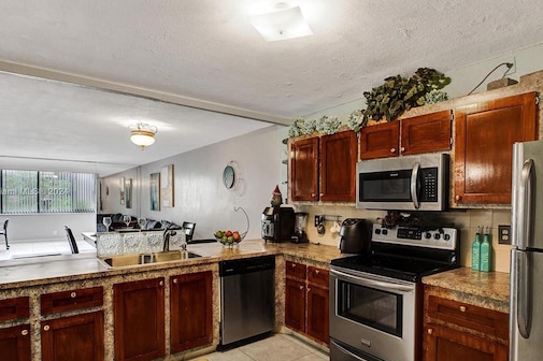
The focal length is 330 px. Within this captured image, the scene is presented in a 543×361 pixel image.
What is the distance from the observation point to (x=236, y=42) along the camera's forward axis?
225cm

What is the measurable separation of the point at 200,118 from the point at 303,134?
1499 millimetres

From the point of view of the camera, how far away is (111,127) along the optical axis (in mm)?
4804

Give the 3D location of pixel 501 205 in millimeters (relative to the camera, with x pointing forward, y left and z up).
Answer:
(2089, -1463, -162)

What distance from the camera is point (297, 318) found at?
322 centimetres

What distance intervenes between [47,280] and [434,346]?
263 cm

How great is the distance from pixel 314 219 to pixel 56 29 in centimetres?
290

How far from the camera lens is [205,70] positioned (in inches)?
108

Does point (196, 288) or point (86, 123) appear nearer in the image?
point (196, 288)

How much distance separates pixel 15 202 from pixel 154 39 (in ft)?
12.1

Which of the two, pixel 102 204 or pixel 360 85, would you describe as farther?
pixel 102 204

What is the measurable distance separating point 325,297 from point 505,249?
1432 millimetres

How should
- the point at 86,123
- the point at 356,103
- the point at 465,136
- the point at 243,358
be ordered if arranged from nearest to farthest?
the point at 465,136 < the point at 243,358 < the point at 356,103 < the point at 86,123

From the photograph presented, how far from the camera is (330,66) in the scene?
8.67 ft

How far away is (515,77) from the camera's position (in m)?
2.32

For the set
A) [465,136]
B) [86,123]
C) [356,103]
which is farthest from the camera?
[86,123]

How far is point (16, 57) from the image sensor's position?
8.06ft

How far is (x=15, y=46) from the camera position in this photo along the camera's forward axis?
2.29 m

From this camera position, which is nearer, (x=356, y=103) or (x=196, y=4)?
(x=196, y=4)

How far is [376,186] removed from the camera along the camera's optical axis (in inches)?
111

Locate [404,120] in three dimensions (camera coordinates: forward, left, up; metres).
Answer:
(2.68, -1.07, 0.48)

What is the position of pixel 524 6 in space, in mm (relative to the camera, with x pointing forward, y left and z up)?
(1808, -1362, 933)

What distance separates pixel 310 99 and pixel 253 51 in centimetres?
127
